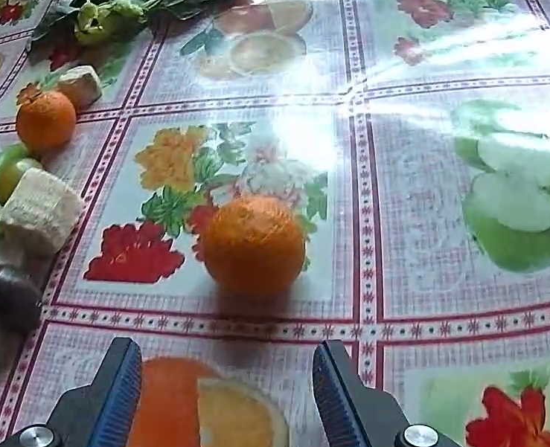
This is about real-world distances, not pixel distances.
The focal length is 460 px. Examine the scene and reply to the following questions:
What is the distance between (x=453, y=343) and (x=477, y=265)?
0.029 m

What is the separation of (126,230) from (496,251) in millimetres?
145

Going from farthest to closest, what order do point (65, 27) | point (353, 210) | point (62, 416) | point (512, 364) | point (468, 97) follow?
point (65, 27), point (468, 97), point (353, 210), point (512, 364), point (62, 416)

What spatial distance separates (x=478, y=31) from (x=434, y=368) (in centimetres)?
19.4

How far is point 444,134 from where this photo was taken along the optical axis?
185 millimetres

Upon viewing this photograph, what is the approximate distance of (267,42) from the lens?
25.4 cm

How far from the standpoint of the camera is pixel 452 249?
0.154 metres

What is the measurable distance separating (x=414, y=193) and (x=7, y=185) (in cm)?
17.8

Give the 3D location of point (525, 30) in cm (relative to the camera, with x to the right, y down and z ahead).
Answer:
(14.9, -11.1, 22.3)

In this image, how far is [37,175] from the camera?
0.176 metres

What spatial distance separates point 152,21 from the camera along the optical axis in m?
0.288

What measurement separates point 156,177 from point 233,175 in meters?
0.036

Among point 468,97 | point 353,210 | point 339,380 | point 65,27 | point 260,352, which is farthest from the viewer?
point 65,27

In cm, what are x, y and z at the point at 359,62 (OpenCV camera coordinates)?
(4.6, -8.5, 23.1)

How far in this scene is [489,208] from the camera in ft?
0.517

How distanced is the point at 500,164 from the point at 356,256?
0.232ft

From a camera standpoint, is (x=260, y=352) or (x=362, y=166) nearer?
(x=260, y=352)

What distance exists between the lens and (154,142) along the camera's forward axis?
0.716 ft

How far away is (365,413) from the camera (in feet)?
0.285

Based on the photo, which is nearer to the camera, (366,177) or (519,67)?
(366,177)

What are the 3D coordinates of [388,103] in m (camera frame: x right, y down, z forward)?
(0.054, -0.057, 0.208)

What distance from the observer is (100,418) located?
0.260 feet

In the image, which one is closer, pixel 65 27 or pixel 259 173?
pixel 259 173
